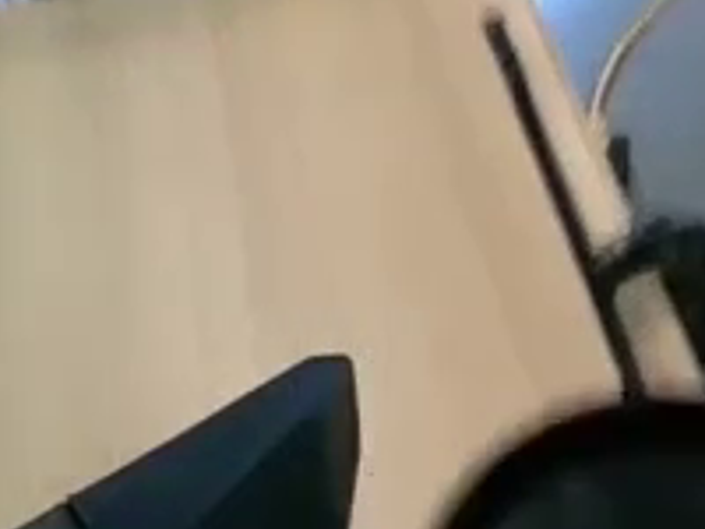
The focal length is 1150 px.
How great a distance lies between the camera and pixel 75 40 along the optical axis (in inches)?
17.12

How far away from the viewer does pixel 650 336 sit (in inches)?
15.38

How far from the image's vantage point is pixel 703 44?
6.023 ft

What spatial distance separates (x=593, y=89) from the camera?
1.793 meters

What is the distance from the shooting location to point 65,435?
1.073ft

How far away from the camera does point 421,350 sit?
0.323 m

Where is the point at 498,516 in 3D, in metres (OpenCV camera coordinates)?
(0.016, 0.027, 0.122)

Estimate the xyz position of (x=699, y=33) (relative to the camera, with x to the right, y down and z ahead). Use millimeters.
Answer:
(585, -391, 1849)

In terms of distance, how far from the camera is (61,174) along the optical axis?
39.2 cm

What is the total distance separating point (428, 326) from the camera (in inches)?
12.90

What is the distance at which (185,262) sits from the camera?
359 mm

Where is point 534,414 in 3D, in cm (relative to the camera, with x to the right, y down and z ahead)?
(4.9, 4.0, 30.3)
